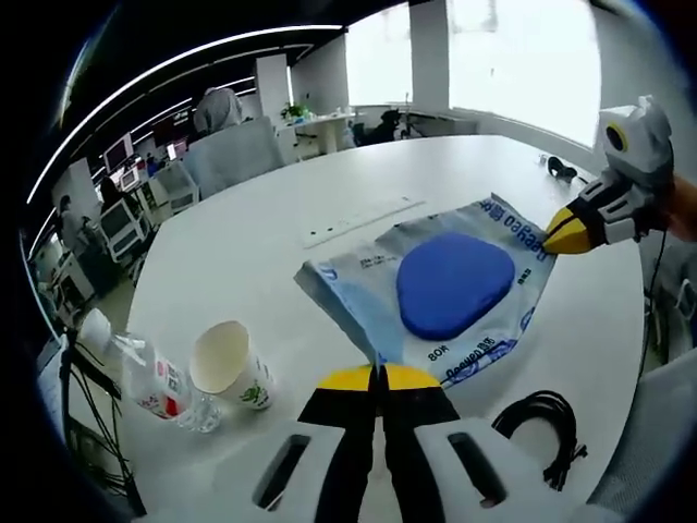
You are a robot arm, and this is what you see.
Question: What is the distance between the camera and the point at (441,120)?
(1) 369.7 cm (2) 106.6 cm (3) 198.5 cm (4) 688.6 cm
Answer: (3) 198.5 cm

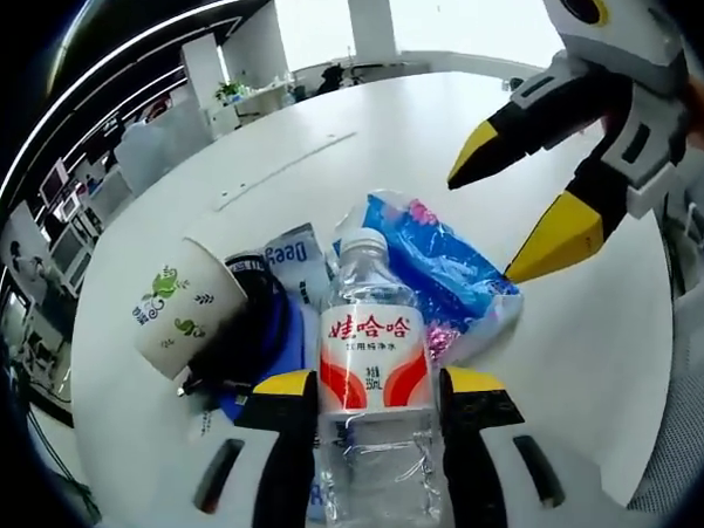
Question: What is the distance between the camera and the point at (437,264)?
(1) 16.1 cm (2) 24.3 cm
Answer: (1) 16.1 cm

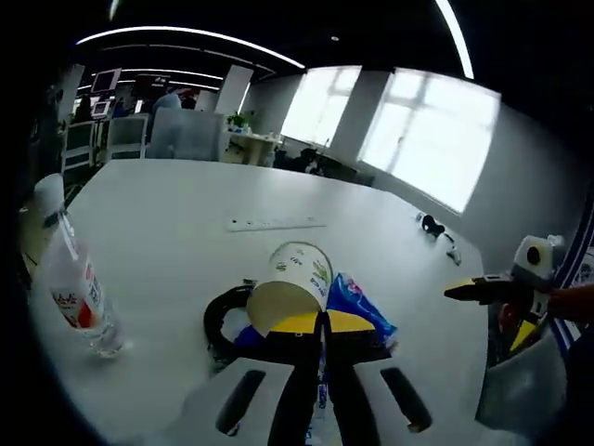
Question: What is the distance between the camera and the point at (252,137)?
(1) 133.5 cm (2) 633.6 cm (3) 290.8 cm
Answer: (3) 290.8 cm

